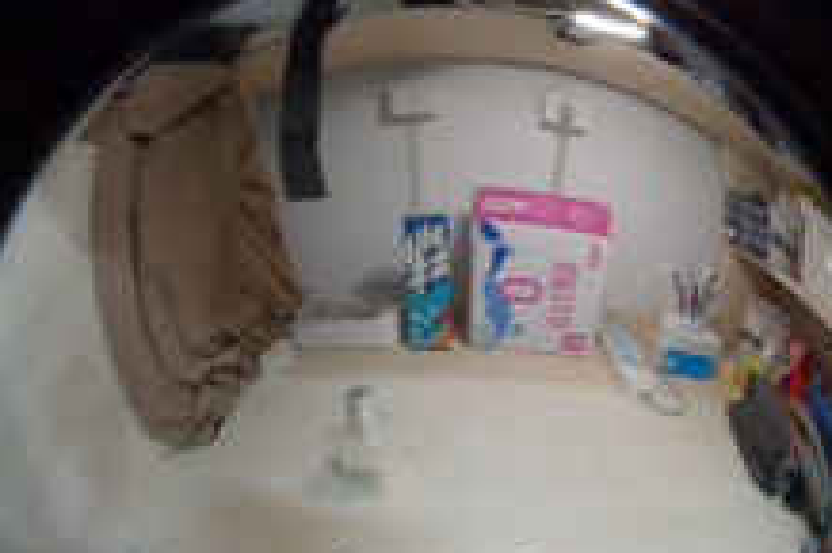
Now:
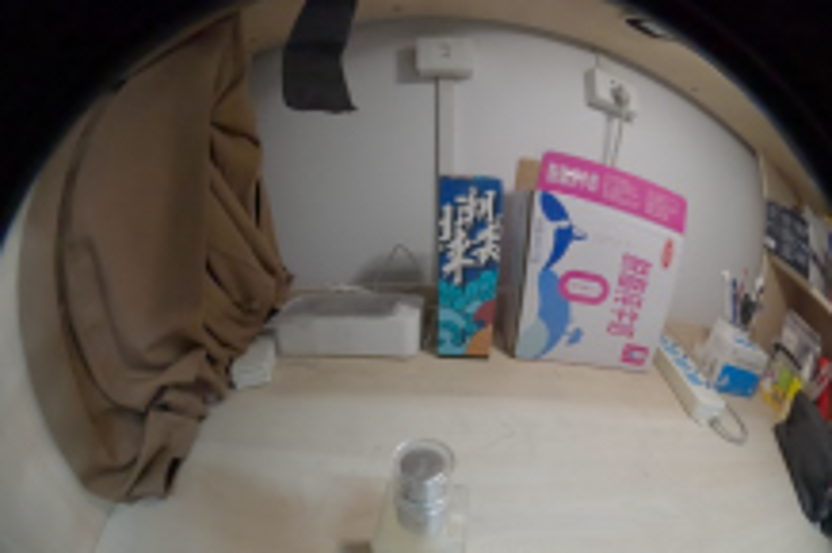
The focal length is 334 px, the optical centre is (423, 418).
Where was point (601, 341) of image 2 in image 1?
[541, 332]
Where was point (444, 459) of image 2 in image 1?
[368, 391]
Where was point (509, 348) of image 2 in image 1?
[467, 341]
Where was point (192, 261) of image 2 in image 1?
[232, 283]
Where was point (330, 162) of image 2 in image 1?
[330, 196]
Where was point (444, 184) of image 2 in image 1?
[406, 223]
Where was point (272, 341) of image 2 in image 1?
[290, 338]
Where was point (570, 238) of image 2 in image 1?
[505, 253]
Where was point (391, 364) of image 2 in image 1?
[376, 354]
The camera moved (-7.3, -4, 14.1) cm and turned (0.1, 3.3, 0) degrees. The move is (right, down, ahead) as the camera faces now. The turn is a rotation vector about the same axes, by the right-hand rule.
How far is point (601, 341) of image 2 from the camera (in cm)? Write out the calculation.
In image 1: (541, 332)
Lens distortion: too large to triangulate
Depth by eye ~ 39.8 cm
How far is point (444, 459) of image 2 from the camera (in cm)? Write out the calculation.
In image 1: (368, 391)
Lens distortion: small
Corrected for the turn = (368, 391) rotated by (-0.1, -3.3, 0) degrees = (348, 391)
Disparity in x = 348 - 444 = -96 px
Pixels from centre = 348 - 423 = -75 px
Depth = (focal length * move right - pixels from centre * move ahead) / disparity = (334 * (-7.3) - (-75) * 14.1) / (-96) = (-2438.2 - (-1057.5)) / (-96) = -1380.7 / (-96) = 14.4 cm
